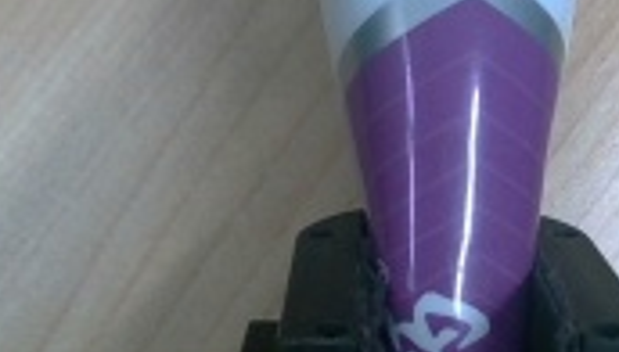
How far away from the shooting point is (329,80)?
13.4 centimetres

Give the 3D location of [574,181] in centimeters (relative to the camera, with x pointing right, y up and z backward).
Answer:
(4.4, -0.1, -12.9)

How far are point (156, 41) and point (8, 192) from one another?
3.6 cm

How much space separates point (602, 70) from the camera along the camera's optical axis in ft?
0.426

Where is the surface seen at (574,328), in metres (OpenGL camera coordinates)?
(0.025, -0.015, -0.072)

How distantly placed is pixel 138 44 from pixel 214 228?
33 millimetres

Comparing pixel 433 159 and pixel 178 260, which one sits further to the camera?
pixel 178 260

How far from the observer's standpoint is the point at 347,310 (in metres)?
0.077

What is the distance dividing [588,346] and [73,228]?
9.3 centimetres

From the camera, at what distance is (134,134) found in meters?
0.136

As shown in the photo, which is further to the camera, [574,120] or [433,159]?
[574,120]

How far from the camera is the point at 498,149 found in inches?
3.04

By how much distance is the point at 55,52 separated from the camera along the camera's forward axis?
138 mm

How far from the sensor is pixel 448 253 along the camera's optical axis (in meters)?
0.078

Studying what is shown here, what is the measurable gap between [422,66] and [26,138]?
8.3cm

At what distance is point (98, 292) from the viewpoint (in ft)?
0.441

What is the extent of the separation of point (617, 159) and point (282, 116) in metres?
0.057

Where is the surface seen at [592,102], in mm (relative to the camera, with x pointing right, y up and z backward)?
(47, 12, -130)

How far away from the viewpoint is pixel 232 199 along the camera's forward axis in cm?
13.4

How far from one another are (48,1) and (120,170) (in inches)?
1.22
